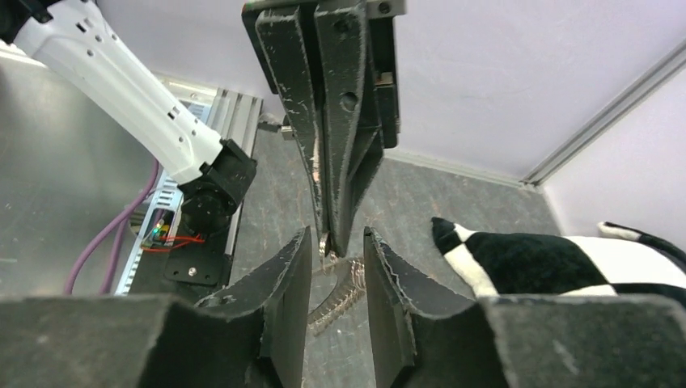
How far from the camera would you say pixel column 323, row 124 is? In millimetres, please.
178
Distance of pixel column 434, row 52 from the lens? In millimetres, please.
645
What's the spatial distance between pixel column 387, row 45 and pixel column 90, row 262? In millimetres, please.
454
